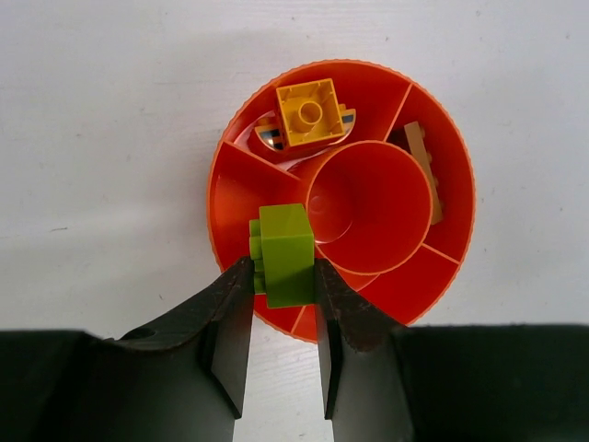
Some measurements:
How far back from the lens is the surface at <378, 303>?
225mm
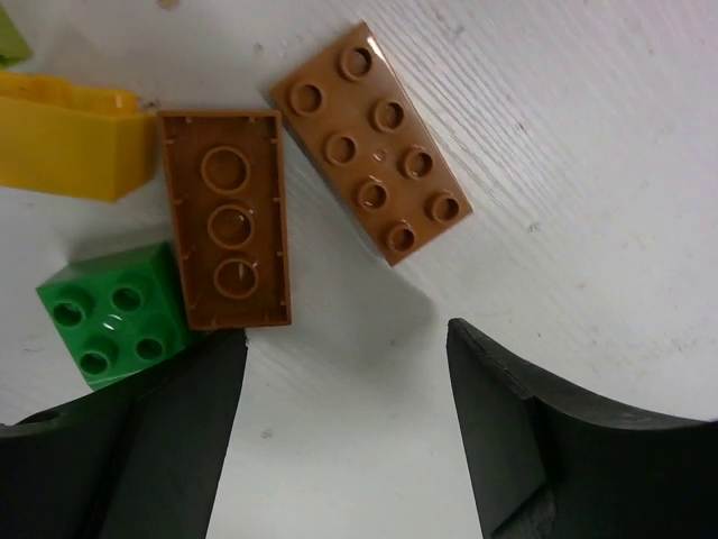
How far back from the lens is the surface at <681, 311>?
178mm
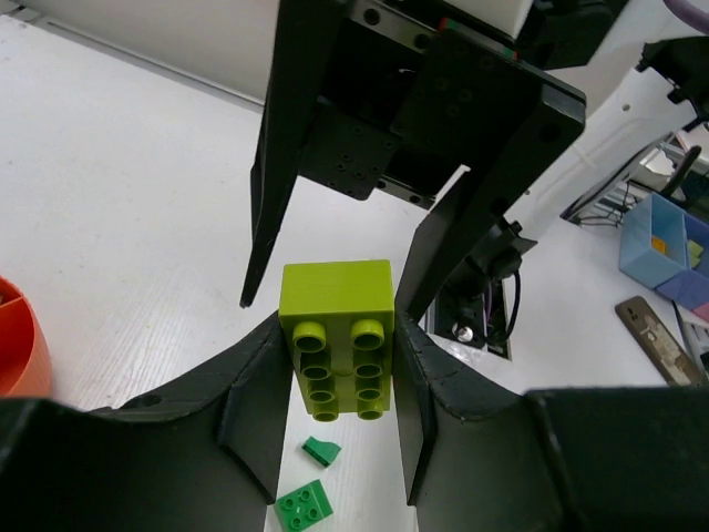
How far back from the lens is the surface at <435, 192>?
206mm
